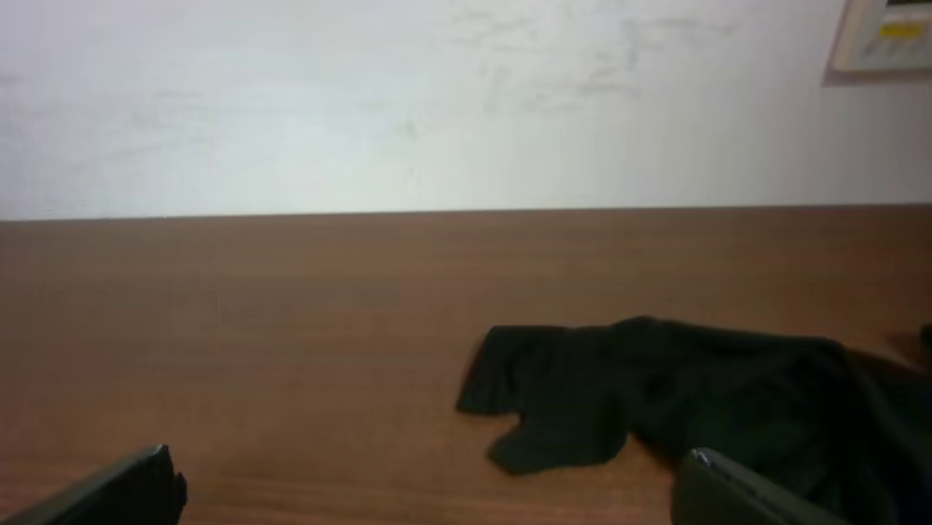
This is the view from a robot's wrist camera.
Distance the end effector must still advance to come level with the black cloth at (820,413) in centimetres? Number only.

15.8

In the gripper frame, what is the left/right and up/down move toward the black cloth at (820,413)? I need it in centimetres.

right 21.1, then down 11.3

